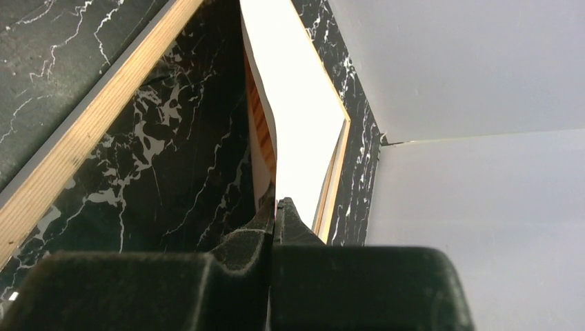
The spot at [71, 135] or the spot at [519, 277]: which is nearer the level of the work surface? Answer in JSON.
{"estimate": "spot at [71, 135]"}

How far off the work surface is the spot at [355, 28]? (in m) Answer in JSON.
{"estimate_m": 0.023}

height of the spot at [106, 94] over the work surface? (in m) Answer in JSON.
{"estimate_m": 0.019}

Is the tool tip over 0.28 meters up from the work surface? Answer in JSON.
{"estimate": false}

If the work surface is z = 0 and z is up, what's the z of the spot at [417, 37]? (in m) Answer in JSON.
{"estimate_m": 0.132}

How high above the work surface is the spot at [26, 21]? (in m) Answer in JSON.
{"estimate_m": 0.000}

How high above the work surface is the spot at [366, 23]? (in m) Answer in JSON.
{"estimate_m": 0.047}

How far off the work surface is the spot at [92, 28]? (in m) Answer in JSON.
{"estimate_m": 0.000}

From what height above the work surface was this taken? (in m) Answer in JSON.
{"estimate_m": 0.211}

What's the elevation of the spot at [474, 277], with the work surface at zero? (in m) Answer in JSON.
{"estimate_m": 0.197}

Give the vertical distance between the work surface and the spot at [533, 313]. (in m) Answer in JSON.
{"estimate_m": 0.279}

